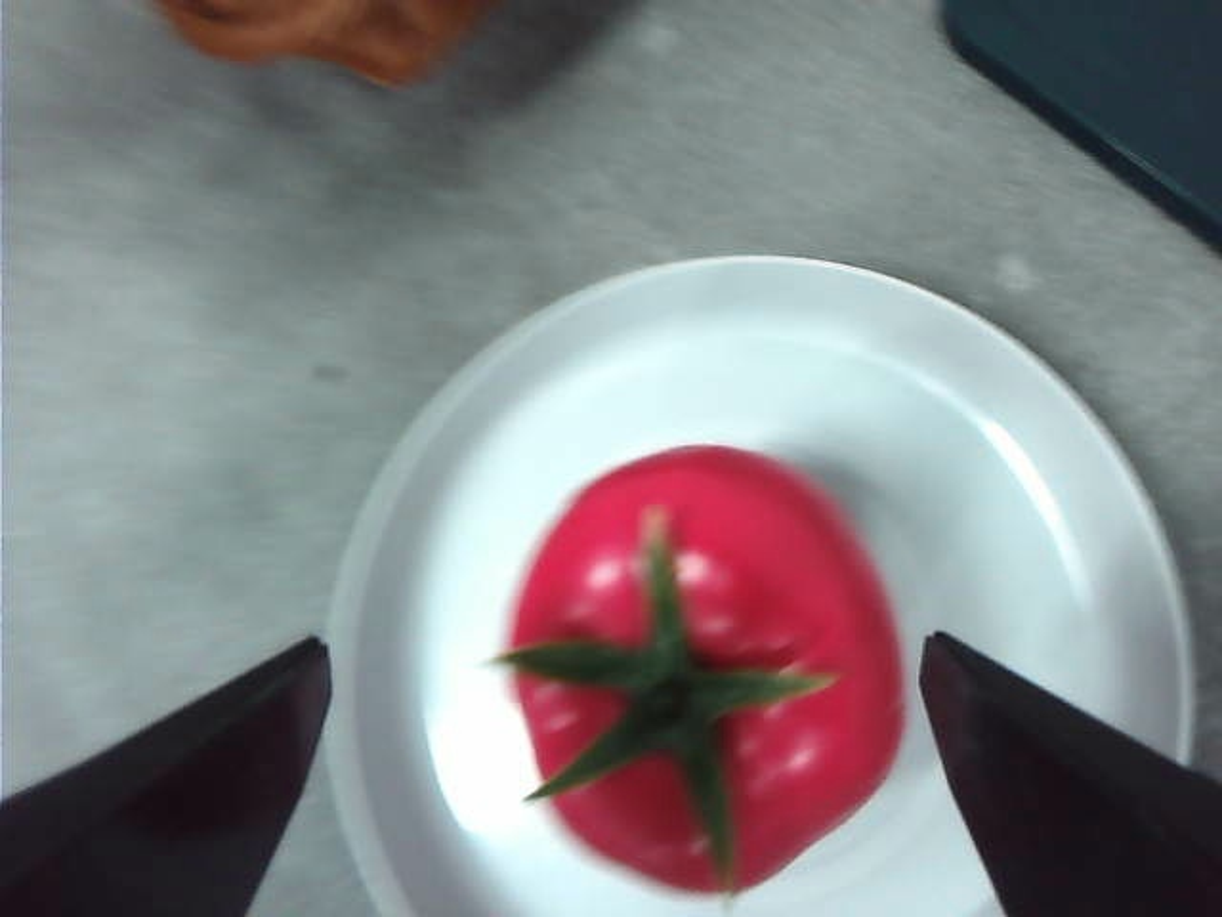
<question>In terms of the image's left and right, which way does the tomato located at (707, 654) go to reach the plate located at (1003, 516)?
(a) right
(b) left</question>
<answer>a</answer>
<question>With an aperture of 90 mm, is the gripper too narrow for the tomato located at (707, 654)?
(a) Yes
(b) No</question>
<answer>b</answer>
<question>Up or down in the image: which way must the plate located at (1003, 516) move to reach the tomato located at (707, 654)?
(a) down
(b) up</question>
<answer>a</answer>
